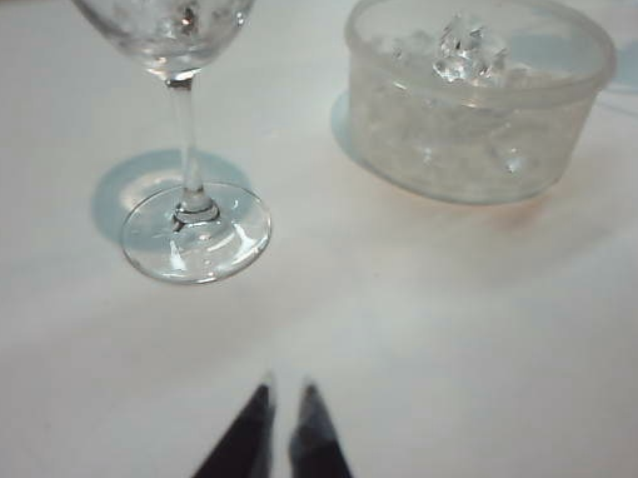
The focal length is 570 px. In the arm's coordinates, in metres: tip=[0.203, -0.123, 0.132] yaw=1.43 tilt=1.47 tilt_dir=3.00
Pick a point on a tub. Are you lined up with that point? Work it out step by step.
Tub: at (478, 96)
Going straight down, the gripper lands: below the image
Offset right in the image ≈ 0.075 m
Offset up in the image ≈ 0.197 m
Image right, in the arm's axes = (cos(yaw), sin(yaw)) = (cos(1.43), sin(1.43)) = (0.140, 0.990)
Image up, in the arm's axes = (-sin(yaw), cos(yaw)) = (-0.990, 0.140)
Move = offset right × image right + offset up × image up = 0.075 × (0.140, 0.990) + 0.197 × (-0.990, 0.140) = (-0.185, 0.102) m
Goal = tip + move = (0.203, -0.123) + (-0.185, 0.102) = (0.018, -0.021) m
Length of the move = √((-0.185)² + 0.102²) = 0.211 m
Lined up (within 0.02 m)? 0.211 ≥ 0.02, so no
